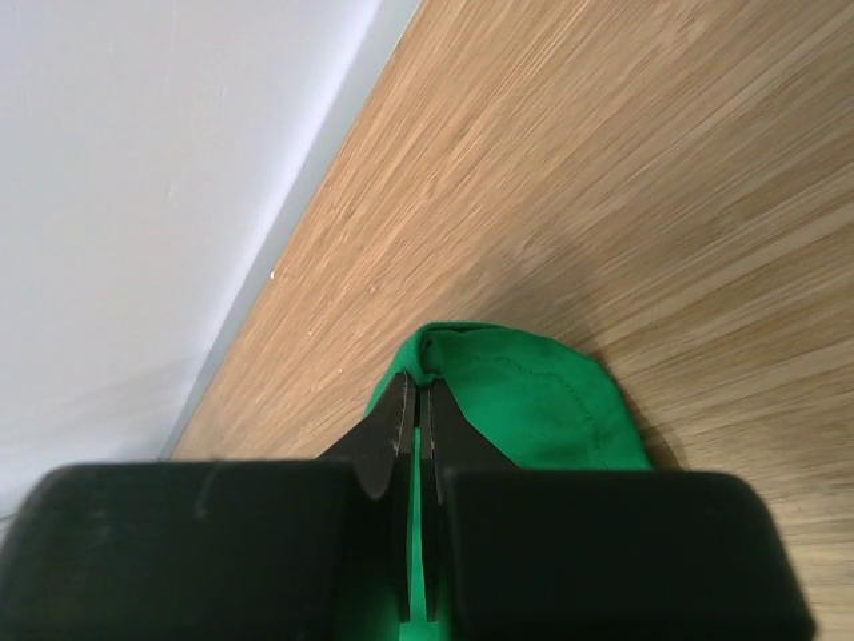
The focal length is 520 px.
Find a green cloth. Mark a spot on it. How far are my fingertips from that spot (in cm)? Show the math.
Where the fingertips would meet: at (419, 383), depth ≈ 14.9 cm
Green cloth: at (541, 399), depth ≈ 17.6 cm
Forward = object depth − fingertip depth = 17.6 − 14.9 = 2.7 cm
Right of the fingertips ≈ 4.1 cm
Down from the fingertips ≈ 0.9 cm
Distance = √(forward² + right² + down²) = √(2.7² + 4.1² + 0.9²) = 5.0 cm
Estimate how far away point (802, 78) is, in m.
0.113
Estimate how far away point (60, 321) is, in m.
0.367
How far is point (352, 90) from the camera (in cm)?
25.2
